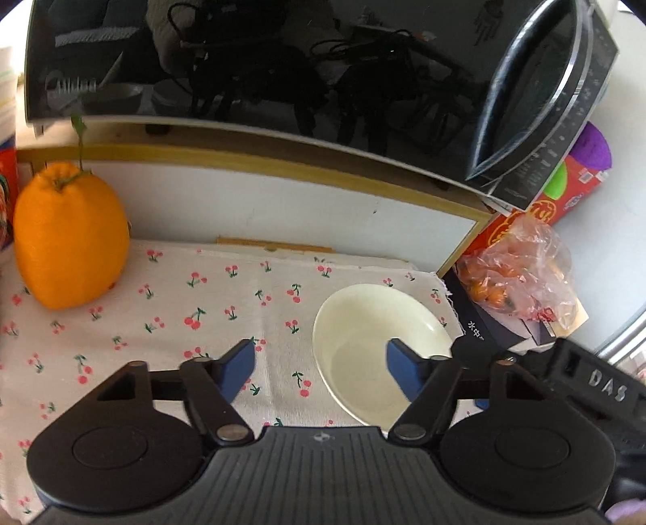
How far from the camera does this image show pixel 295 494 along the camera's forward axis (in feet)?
0.139

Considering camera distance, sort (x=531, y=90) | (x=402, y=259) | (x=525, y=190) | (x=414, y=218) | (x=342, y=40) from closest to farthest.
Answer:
(x=342, y=40)
(x=531, y=90)
(x=525, y=190)
(x=414, y=218)
(x=402, y=259)

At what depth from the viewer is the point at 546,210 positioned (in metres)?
0.441

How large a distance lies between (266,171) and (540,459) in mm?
250

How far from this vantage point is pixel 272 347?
20.8 cm

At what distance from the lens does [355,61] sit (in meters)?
0.149

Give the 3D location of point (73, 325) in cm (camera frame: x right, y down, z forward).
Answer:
(-17.1, 3.6, 15.4)

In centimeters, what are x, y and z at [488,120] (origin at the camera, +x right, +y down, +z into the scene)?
(13.6, -12.4, 19.2)

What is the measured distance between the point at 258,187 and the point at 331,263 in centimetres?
9.8

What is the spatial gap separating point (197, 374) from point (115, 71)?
0.169 metres

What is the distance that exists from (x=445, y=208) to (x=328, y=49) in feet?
0.732

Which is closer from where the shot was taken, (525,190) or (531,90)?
(531,90)

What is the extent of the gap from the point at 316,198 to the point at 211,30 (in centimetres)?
17.6

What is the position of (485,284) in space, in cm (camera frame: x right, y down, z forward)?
(27.8, 1.6, 45.0)

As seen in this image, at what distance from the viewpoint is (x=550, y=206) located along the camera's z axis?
0.432 m

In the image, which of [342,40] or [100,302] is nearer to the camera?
[342,40]

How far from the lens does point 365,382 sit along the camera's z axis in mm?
213

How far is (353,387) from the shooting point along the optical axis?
20.7cm

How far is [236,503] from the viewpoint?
0.039 m

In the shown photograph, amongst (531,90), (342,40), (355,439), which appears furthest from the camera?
(531,90)

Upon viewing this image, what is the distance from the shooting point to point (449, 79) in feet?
0.545

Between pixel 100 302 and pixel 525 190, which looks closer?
pixel 100 302

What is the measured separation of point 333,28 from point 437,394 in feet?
0.610
